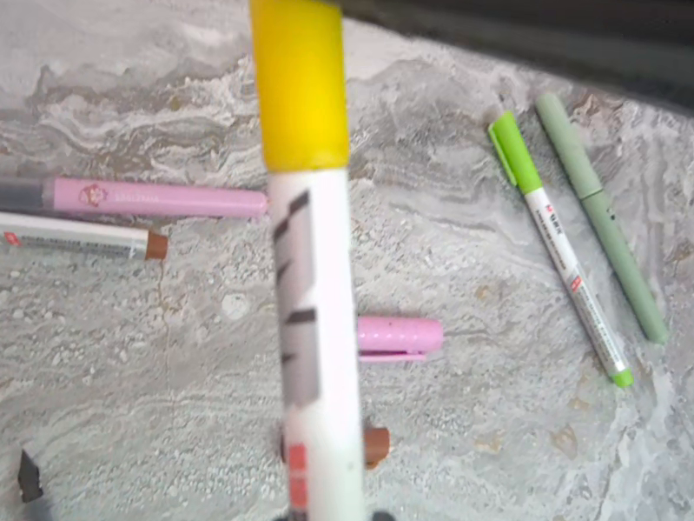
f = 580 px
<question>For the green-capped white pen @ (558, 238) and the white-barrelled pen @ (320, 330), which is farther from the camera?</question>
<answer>The green-capped white pen.</answer>
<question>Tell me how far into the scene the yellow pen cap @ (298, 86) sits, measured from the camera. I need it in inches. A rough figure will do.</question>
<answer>3 inches.</answer>
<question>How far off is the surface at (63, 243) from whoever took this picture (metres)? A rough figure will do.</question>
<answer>0.21 metres.</answer>
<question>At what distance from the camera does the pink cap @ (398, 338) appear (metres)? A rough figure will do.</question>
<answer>0.25 metres.</answer>
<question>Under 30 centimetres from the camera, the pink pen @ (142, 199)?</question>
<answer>Yes.</answer>
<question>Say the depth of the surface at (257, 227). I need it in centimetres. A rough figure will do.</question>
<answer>25 centimetres.</answer>
